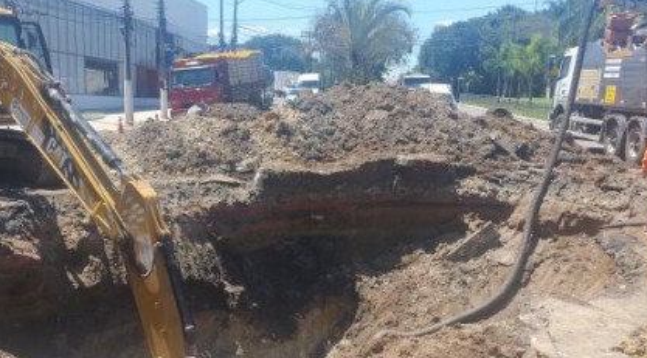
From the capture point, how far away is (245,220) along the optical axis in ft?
33.9

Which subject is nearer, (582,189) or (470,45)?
(582,189)

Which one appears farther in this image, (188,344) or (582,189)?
(582,189)

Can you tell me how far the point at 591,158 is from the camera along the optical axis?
13.4 meters

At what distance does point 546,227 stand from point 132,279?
16.6 feet

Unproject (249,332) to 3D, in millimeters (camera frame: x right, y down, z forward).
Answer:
(-1034, 2132, 10130)

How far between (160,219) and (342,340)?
164 inches

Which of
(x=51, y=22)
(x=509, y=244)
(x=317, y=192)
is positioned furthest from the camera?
(x=51, y=22)

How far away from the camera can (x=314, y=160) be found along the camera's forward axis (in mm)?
11161

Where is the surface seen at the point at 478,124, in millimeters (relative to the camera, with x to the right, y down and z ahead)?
(2717, -949, 13383)

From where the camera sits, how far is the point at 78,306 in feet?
28.7

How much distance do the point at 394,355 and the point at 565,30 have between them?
53827 mm

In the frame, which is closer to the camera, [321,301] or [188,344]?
[188,344]

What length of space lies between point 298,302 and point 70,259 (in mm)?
3293

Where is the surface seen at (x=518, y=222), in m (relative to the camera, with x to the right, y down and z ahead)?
(2.38, 0.54, 9.28)

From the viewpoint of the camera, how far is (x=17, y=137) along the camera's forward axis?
9.89 metres

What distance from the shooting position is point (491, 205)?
10343 millimetres

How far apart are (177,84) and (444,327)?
2139cm

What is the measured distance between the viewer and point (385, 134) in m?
11.9

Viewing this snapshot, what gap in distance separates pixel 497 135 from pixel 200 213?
5.47 meters

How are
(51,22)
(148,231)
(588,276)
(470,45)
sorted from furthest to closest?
1. (470,45)
2. (51,22)
3. (588,276)
4. (148,231)

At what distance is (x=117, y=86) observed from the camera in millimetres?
48976

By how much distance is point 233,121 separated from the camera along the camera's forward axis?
43.1 ft
